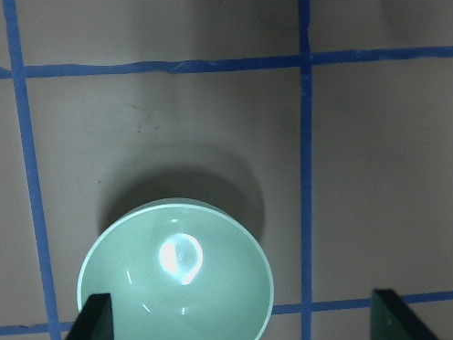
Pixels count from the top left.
The gap from the gripper tips to the green bowl seen at (x=186, y=275) is around 23.7 centimeters.
